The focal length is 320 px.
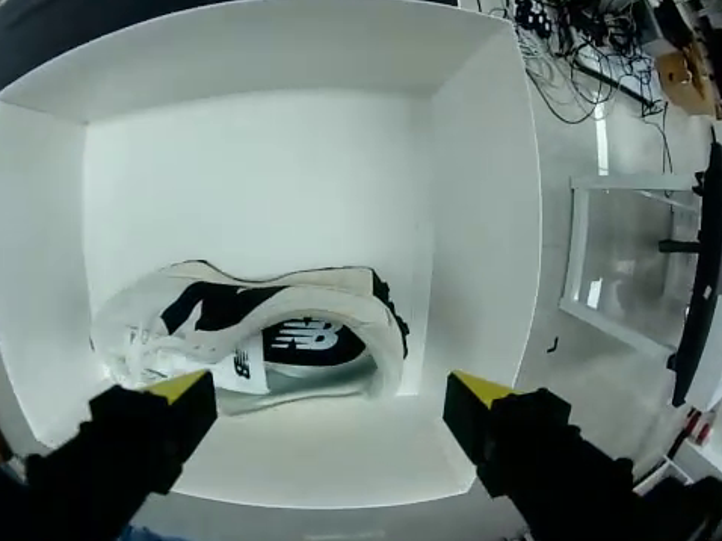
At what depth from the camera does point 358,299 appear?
22.6cm

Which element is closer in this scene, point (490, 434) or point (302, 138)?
point (490, 434)

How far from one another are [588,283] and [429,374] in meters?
1.250

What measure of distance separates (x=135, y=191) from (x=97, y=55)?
0.158 meters

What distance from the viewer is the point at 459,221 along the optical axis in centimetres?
22.8

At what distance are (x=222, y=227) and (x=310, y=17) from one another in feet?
0.631

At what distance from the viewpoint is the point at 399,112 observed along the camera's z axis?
25.8 cm

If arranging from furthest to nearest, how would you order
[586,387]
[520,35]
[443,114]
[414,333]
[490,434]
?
[586,387]
[520,35]
[414,333]
[443,114]
[490,434]

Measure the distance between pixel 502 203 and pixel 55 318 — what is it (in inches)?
15.22

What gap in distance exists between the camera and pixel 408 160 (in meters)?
0.268

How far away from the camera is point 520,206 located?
0.500 ft

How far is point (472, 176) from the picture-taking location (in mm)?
203

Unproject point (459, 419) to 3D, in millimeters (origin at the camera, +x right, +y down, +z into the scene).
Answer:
(34, 49, 94)

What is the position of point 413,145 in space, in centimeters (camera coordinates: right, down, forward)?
(4.8, -11.0, 26.5)

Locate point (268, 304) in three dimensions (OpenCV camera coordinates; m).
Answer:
(-0.063, 0.024, 0.211)

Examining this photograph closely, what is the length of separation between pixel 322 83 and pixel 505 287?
212mm

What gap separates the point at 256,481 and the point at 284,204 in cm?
22.2

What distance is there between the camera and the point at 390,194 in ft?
0.891

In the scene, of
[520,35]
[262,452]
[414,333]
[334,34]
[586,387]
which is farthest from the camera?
[586,387]

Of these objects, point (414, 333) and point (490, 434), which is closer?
point (490, 434)

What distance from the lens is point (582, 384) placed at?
1320 millimetres

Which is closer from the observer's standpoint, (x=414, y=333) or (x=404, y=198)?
(x=404, y=198)

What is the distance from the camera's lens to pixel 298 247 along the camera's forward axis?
10.72 inches
